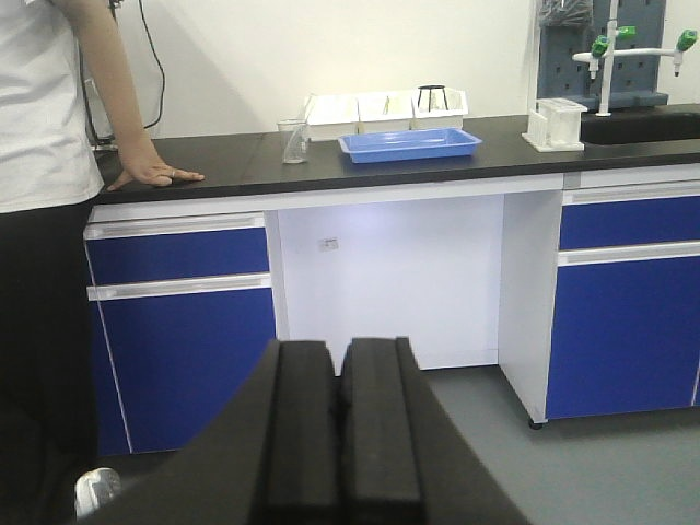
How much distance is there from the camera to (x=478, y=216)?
156.0cm

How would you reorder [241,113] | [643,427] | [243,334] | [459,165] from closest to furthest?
[459,165] < [243,334] < [643,427] < [241,113]

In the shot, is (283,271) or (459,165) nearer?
(459,165)

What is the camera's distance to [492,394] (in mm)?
1614

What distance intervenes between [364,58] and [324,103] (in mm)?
201

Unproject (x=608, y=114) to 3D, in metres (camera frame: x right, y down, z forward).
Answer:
(0.836, -0.389, 1.677)

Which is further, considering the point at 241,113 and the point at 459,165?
the point at 241,113

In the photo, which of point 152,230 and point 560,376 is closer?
point 152,230

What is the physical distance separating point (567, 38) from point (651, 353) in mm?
1001

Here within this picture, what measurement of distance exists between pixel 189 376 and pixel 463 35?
1319mm

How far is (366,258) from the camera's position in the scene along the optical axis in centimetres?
158.5

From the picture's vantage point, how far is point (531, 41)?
1751 mm

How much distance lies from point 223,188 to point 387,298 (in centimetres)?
69.6

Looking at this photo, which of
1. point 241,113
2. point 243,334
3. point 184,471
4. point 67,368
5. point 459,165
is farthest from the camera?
point 241,113

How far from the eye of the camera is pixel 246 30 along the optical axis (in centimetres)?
171.0

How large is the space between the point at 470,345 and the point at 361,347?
1673 millimetres

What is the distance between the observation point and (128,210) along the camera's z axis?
3.760 ft

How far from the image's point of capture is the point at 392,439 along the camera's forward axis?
8.0 centimetres

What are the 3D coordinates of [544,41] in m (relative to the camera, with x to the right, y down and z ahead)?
(0.655, -0.633, 1.724)

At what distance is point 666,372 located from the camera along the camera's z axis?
4.419 feet

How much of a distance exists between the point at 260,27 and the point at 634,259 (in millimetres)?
1258

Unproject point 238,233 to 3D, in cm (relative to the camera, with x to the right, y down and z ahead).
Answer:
(-21.7, -1.4, 118.0)

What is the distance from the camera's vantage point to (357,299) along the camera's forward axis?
1627mm
